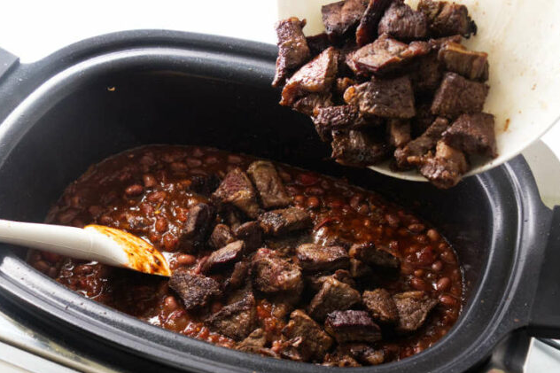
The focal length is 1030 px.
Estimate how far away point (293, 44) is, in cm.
57.7
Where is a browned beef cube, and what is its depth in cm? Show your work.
Pixel: (383, 56)
Edges: (346, 64), (429, 47)
Size in the image = sqrt((429 - 346)^2 + (64 - 47)^2) = 85 px
Real size: about 4.4 cm
Depth = focal length * real size / size in the image = 1030 * 4.4 / 85 = 53.3 cm
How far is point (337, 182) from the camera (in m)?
0.72
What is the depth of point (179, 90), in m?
0.69
